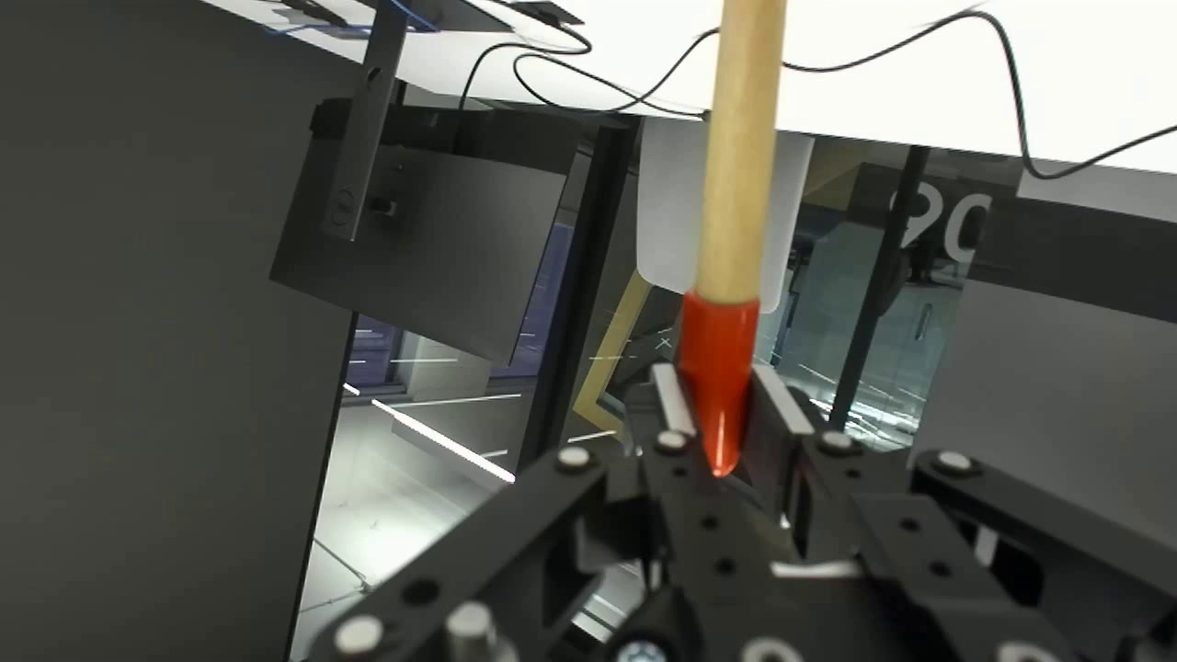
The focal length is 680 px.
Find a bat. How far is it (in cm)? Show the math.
Pixel: (741, 176)
Opposite edges: (702, 233), (763, 239)
Apparent size = sqrt((763 - 702)**2 + (239 - 233)**2) = 61 px
True size ~ 1.4 cm
Distance from the camera = focal length * true size / apparent size = 680 * 1.4 / 61 = 15.6 cm
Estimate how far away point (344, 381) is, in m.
2.188
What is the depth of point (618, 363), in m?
5.805
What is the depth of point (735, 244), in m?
0.152
